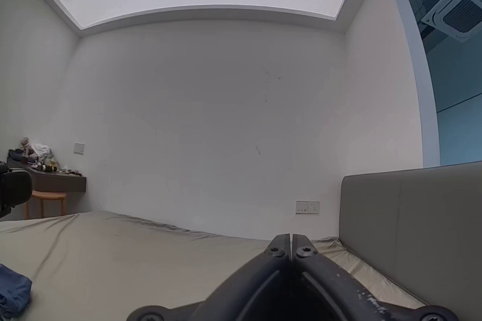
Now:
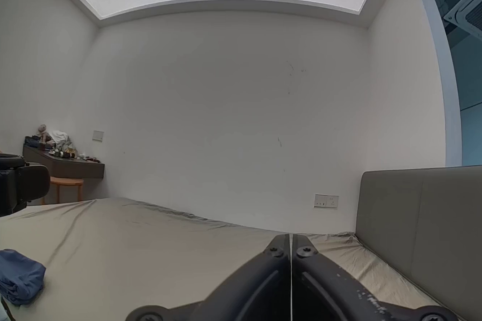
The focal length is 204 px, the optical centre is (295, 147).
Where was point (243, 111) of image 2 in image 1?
[222, 120]
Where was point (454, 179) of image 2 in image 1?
[432, 180]
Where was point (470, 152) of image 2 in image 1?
[448, 152]
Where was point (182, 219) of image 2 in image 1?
[165, 231]
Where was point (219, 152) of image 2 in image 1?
[199, 162]
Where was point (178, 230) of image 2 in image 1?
[160, 241]
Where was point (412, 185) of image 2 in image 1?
[391, 188]
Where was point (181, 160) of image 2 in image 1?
[161, 171]
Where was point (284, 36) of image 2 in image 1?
[261, 44]
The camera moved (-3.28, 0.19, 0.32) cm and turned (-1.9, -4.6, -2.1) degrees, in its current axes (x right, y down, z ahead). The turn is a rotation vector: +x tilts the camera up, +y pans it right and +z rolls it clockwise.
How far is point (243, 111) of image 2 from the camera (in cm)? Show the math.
Match in image 1: (222, 120)
Lens distortion: small
With the camera's turn undone = (222, 120) rotated by (1.9, 4.6, 2.1) degrees = (241, 112)
Parallax in x = 241 - 243 = -2 px, too small to triangulate
Estimated depth ≈ 150.7 cm
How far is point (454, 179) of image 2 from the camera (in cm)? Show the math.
Match in image 1: (432, 180)
Lens distortion: too large to triangulate
Estimated depth ≈ 55.8 cm
